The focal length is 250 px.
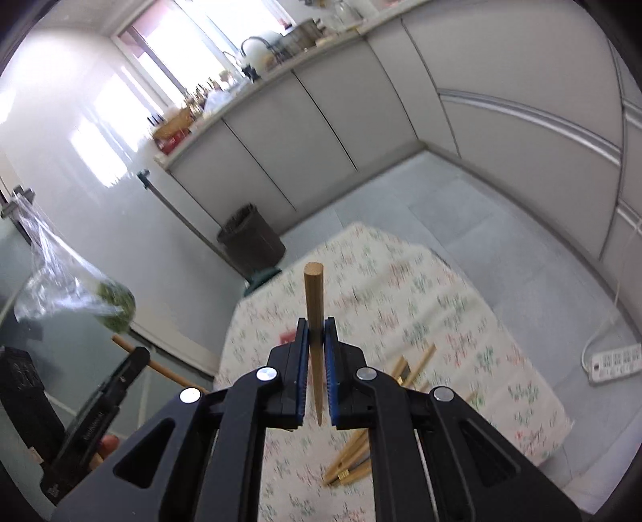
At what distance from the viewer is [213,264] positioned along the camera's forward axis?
1.100m

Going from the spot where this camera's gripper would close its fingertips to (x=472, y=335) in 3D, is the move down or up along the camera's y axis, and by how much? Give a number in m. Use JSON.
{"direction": "down", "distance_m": 0.073}

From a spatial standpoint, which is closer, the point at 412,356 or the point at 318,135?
the point at 412,356

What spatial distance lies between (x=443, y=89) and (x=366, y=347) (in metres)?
0.892

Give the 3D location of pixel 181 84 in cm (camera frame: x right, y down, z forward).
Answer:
(-101.4, -136.1, 127.5)

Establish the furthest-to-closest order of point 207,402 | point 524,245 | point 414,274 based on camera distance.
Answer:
point 524,245 > point 414,274 > point 207,402

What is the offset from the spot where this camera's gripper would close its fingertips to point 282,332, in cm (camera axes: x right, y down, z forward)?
(-8.1, 11.8, 42.5)

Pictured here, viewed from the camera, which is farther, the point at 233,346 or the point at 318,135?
the point at 318,135

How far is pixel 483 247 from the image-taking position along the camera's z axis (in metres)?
0.678

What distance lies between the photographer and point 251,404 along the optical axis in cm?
6.2

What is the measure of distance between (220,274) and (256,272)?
202mm

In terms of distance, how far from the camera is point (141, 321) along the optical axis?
19.29 inches

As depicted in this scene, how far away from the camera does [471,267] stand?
0.667 m

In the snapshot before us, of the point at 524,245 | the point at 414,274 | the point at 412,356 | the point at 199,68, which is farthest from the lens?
the point at 199,68

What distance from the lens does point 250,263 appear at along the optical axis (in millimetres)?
1228

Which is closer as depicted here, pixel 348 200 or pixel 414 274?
pixel 414 274

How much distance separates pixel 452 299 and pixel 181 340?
0.656m

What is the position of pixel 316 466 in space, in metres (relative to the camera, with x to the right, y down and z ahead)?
(-0.001, 0.334, 0.311)

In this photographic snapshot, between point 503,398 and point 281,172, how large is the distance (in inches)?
49.59

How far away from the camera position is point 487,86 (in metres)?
0.425

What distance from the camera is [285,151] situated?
113.6 cm

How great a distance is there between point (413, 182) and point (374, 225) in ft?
1.035

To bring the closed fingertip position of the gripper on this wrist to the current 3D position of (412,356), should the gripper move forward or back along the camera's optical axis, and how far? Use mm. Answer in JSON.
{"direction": "forward", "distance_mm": 233}

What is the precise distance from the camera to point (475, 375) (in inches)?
11.03

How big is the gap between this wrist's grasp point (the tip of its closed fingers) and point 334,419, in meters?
0.066

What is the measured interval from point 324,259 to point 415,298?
0.271m

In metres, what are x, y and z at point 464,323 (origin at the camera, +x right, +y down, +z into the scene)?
(0.240, 0.093, 0.341)
